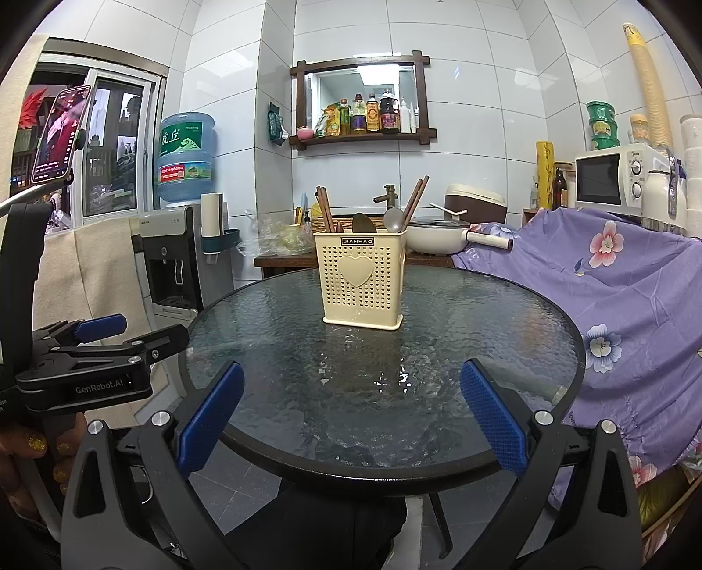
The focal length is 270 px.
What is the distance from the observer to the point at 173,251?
91.2cm

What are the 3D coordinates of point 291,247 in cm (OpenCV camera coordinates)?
(-25.2, -15.3, 113.2)

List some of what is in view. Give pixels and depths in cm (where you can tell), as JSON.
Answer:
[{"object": "cream holder", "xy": [363, 283], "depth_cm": 42.9}, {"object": "glass table", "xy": [504, 308]}]

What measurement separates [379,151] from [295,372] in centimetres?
129.2

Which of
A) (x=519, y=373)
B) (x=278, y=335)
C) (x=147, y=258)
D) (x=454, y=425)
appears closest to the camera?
(x=454, y=425)

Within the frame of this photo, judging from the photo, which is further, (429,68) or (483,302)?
(429,68)

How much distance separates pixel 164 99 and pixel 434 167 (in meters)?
1.490

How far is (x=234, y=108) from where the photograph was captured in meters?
0.974

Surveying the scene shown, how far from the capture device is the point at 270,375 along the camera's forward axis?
12.79 inches

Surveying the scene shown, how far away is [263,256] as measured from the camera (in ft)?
3.637

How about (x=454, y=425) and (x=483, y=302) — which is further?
(x=483, y=302)

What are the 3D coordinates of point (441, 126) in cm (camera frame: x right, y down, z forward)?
(48.0, -83.6, 120.4)

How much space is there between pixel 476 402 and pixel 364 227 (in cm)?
36.1

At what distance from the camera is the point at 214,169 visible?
3.528 ft

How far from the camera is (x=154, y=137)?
0.921m

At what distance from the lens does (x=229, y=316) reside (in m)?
0.511

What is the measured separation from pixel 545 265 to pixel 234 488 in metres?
1.349

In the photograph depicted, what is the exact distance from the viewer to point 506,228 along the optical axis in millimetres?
949
